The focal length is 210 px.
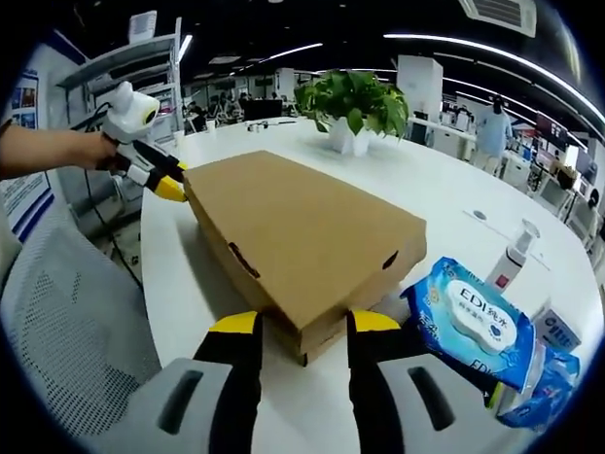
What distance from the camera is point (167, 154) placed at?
0.898 feet

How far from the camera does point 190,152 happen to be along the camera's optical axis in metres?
0.776

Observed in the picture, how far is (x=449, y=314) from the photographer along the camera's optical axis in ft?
0.446

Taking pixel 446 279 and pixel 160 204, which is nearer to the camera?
pixel 446 279

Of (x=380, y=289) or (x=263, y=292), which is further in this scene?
(x=380, y=289)

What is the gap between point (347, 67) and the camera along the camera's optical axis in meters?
4.716

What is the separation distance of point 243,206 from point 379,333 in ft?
0.488

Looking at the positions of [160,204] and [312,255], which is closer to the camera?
[312,255]

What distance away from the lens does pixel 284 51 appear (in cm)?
417.9

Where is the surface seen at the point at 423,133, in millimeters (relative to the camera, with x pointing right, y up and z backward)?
(2814, 2157, -3805)

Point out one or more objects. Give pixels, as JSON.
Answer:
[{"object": "spray bottle", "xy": [512, 254]}]

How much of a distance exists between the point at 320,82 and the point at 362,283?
629mm

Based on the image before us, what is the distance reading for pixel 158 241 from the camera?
0.938 ft

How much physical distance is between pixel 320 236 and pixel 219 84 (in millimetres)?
7059

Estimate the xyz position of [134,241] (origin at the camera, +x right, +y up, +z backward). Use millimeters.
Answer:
(-1511, -141, -1391)

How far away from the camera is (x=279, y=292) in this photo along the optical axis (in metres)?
0.104

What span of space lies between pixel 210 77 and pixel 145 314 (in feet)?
23.250

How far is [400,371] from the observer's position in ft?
0.167
